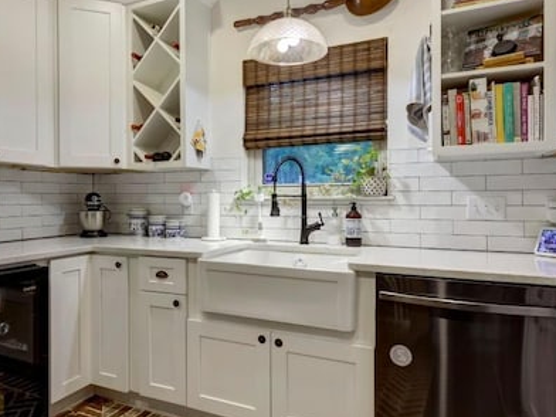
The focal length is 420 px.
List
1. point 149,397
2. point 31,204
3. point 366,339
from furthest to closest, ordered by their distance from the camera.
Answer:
point 31,204
point 149,397
point 366,339

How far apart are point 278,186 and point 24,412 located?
183cm

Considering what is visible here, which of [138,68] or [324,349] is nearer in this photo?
[324,349]

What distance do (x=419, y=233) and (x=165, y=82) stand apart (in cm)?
195

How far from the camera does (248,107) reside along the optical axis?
9.00ft

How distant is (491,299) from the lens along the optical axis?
1.64m

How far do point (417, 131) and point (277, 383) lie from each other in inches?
58.1

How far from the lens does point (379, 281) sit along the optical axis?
1.81 metres

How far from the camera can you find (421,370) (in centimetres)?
174

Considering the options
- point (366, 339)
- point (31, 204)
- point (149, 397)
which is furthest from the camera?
point (31, 204)

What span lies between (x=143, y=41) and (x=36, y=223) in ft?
4.76

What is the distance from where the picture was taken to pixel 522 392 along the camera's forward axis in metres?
1.62

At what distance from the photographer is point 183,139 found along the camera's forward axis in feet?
8.47

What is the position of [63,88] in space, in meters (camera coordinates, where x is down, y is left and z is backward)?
(-0.76, 1.36, -2.50)

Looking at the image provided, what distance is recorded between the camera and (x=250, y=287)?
1988 millimetres

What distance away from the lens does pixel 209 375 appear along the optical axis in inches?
83.3

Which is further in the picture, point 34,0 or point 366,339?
point 34,0

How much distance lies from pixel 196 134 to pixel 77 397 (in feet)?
5.72

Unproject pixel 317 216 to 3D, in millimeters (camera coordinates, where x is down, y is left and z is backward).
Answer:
(46, -224, -2582)

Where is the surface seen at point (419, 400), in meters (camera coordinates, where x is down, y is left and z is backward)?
(0.77, -0.55, -1.75)

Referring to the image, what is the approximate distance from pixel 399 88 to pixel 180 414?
2.18m

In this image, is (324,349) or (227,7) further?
(227,7)

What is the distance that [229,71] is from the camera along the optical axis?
9.16ft
